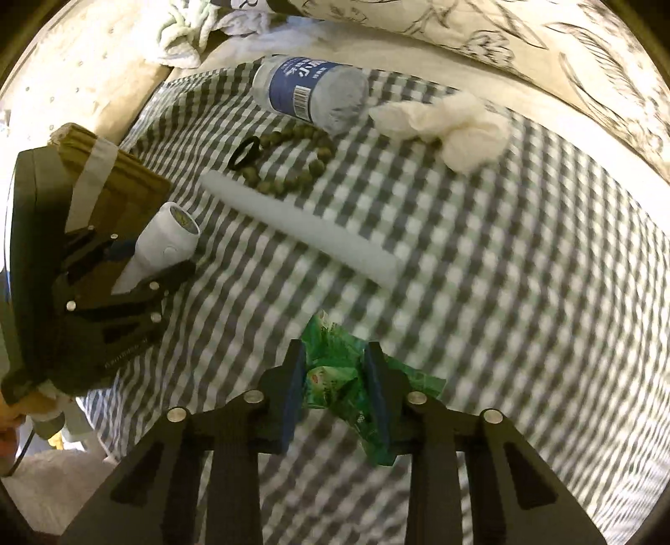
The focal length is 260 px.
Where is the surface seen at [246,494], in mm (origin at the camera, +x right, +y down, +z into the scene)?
(-20, 48, 41)

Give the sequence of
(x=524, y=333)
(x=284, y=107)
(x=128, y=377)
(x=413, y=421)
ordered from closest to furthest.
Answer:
1. (x=413, y=421)
2. (x=524, y=333)
3. (x=284, y=107)
4. (x=128, y=377)

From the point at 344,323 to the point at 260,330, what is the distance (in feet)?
0.196

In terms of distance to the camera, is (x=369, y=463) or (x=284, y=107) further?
(x=284, y=107)

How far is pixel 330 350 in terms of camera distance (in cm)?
12.8

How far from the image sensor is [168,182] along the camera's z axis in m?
0.231

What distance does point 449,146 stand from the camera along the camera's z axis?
0.146m

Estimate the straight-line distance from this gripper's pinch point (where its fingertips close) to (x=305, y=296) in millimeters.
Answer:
53

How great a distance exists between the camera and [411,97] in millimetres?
177

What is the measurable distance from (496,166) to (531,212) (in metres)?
0.043

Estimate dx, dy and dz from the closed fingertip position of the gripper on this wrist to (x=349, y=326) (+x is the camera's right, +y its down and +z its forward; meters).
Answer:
(0.008, -0.008, 0.030)

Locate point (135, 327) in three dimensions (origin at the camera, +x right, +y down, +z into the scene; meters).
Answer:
(-0.114, 0.026, 0.113)

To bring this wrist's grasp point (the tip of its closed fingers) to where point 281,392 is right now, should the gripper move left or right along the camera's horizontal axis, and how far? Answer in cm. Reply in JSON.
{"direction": "left", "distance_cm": 2.0}

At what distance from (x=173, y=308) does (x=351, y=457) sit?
18.8 centimetres

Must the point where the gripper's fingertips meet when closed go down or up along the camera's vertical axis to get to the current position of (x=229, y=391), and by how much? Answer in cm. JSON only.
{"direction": "down", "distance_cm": 4.6}

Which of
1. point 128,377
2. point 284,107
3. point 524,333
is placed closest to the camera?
point 524,333

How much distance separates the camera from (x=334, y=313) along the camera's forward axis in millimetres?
163

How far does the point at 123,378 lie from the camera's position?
0.670 ft

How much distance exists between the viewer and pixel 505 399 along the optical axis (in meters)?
0.127

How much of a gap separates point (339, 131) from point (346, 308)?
143mm

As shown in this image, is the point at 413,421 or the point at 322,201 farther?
the point at 322,201

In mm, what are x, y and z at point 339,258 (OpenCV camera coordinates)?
(3, -15, 169)

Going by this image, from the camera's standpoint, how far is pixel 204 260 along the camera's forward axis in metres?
0.199

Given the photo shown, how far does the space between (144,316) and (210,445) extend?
0.100 metres

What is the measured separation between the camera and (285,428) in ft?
0.229

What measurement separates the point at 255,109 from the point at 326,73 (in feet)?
0.392

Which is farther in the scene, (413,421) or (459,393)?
(459,393)
